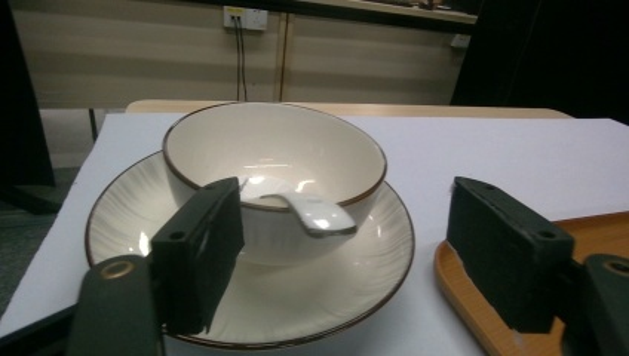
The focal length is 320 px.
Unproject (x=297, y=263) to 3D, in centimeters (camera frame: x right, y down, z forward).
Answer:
(-0.8, 4.1, 15.6)

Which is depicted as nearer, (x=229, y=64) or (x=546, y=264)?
(x=546, y=264)

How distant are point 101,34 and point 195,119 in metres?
1.208

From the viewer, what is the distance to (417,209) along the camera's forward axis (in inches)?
10.33

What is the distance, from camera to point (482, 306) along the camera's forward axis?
0.604ft

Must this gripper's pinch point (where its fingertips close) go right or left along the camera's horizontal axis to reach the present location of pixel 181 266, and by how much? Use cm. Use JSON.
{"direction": "left", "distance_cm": 3.6}

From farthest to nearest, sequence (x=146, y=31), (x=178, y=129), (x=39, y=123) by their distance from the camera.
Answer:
(x=146, y=31) → (x=39, y=123) → (x=178, y=129)

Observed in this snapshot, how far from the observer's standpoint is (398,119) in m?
0.429

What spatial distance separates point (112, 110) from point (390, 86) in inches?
48.69

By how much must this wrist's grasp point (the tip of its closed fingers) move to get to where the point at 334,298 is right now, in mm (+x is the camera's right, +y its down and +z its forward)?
(1, 56, 55)

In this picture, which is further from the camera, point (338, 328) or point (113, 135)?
point (113, 135)

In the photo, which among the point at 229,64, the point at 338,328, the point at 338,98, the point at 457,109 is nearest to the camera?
the point at 338,328

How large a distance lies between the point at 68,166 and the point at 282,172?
1417mm

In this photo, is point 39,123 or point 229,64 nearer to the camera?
point 39,123

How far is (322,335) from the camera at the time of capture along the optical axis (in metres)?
0.125

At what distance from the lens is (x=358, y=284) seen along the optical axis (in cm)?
17.4

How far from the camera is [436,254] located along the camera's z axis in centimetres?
20.1

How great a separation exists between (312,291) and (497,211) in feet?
0.394

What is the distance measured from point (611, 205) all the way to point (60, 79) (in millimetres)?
1476

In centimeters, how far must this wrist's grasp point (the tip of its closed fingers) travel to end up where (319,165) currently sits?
9.9

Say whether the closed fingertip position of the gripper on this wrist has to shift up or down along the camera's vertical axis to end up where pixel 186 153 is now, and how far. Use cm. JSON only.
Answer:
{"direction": "up", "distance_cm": 2.1}

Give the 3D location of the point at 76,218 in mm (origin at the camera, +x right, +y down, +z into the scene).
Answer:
(-153, 26, 204)

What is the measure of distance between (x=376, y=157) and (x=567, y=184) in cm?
28.2

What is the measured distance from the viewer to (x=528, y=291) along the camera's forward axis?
0.223 feet

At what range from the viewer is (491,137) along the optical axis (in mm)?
423

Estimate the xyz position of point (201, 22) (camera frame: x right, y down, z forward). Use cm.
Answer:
(-41.7, -56.9, 117.1)

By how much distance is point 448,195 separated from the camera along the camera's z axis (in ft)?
0.944
